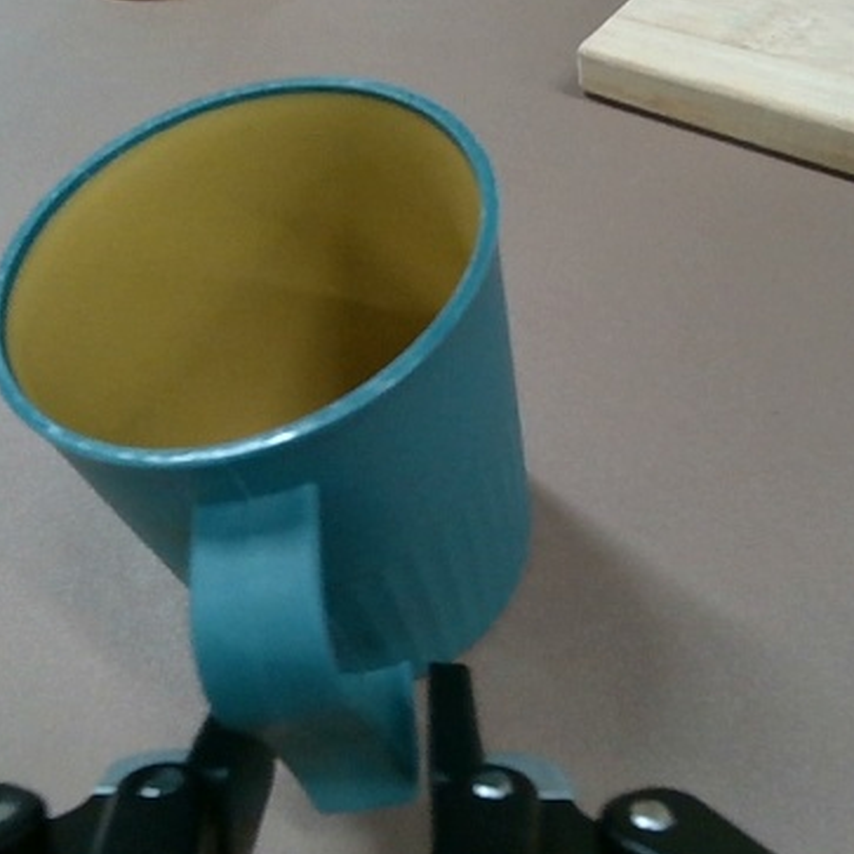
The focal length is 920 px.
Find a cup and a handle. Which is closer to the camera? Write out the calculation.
Cup: at (245, 314), depth ~ 19.8 cm
Handle: at (339, 725), depth ~ 12.2 cm
Depths: 12.2 < 19.8
Answer: handle
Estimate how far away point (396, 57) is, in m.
0.343
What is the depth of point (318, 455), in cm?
12.0
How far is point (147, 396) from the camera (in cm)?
18.4
